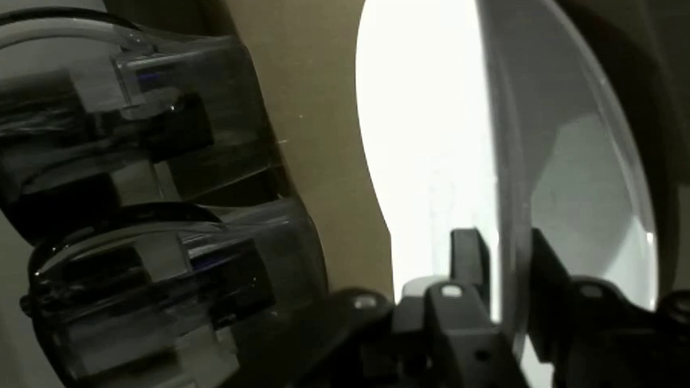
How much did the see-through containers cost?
The photo doesn't show a price, so I can't tell what they cost.
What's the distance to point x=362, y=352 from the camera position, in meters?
0.110
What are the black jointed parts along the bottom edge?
The gripper's fingers
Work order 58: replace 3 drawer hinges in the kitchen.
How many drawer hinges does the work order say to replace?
3 drawer hinges
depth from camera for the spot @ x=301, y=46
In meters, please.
0.461
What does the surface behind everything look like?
It is a plain tan or brownish surface, with darker areas around it.
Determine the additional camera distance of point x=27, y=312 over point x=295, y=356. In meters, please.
0.403
